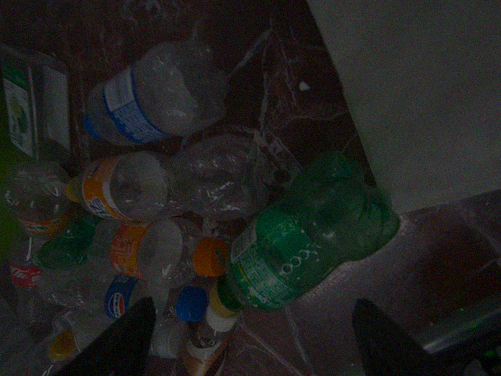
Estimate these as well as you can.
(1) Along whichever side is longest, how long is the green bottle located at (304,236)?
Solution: 11 centimetres
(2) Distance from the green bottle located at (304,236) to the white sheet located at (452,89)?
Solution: 11 centimetres
